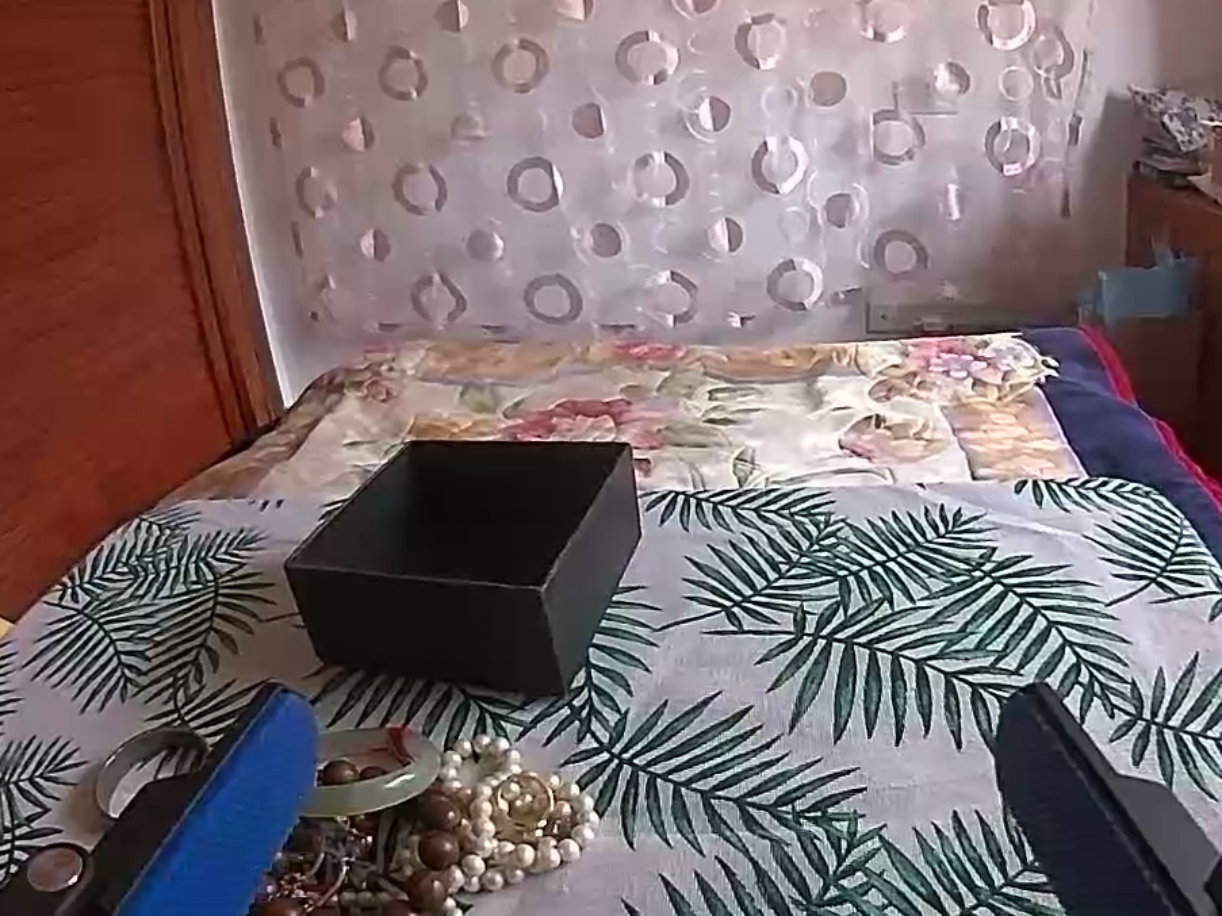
Depth-wise, the black box seen at 460,597 or the floral quilt seen at 927,407: which comes first? Tell me briefly.
the black box

Determine whether the black box seen at 460,597 is narrower than 100 millimeters. (yes/no)
no

